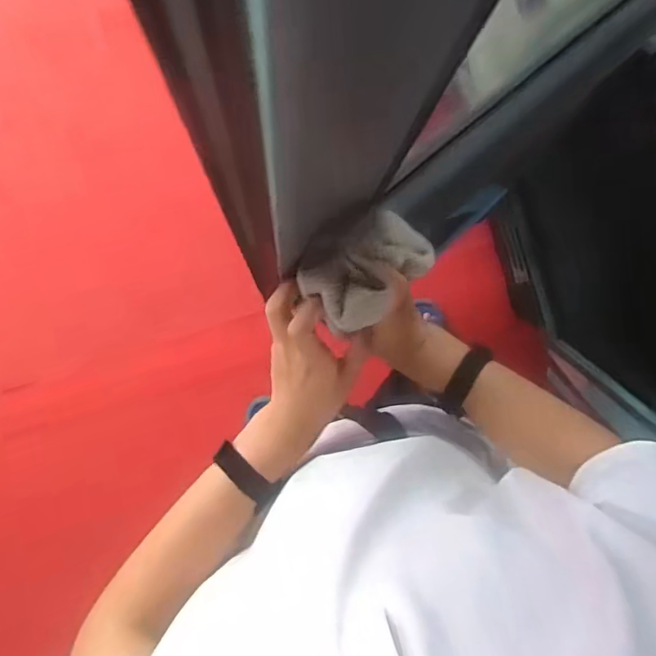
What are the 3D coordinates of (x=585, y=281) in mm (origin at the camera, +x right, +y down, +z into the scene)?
(604, -108, 1283)

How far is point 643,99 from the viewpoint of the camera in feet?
3.430

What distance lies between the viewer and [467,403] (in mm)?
535

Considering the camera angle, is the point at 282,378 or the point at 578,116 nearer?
the point at 282,378

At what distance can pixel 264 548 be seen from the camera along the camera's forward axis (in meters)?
0.433

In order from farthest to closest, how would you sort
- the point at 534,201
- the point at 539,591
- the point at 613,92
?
1. the point at 534,201
2. the point at 613,92
3. the point at 539,591

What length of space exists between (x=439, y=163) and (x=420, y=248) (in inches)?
9.17

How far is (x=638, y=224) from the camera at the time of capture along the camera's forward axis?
1137 millimetres

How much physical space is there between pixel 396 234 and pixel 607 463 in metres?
0.242

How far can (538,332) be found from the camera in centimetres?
131.8

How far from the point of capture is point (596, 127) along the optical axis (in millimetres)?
1114

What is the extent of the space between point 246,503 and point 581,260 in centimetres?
106.8

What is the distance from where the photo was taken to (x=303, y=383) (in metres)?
0.488

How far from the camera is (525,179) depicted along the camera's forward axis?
1.254 meters

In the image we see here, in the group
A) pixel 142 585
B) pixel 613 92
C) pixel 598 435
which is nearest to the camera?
pixel 142 585

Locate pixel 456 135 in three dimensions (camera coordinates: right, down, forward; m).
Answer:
(0.154, -0.231, 0.655)

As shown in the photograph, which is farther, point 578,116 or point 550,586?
point 578,116

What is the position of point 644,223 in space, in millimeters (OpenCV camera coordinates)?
(651, -216, 1125)

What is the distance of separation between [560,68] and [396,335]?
421 mm

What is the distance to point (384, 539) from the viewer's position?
0.352 m

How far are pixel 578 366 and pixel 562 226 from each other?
324 millimetres

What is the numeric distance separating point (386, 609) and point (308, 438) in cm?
23.4

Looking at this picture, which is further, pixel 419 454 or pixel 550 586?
pixel 419 454
